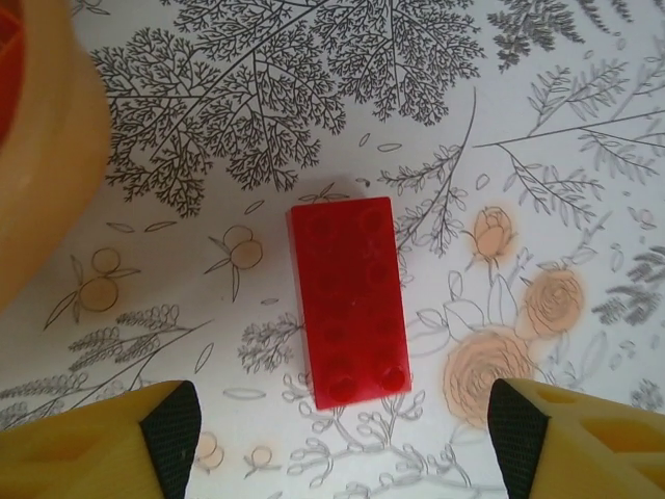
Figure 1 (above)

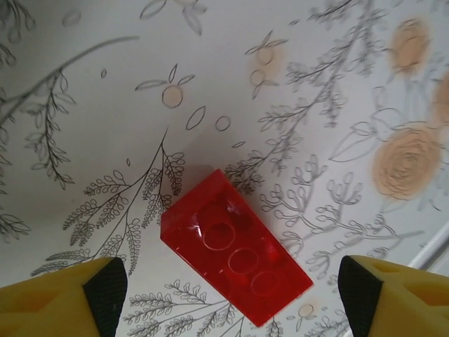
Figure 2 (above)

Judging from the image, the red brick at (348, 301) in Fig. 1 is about 6 cm long.
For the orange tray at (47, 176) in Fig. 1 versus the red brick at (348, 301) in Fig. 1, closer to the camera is the orange tray.
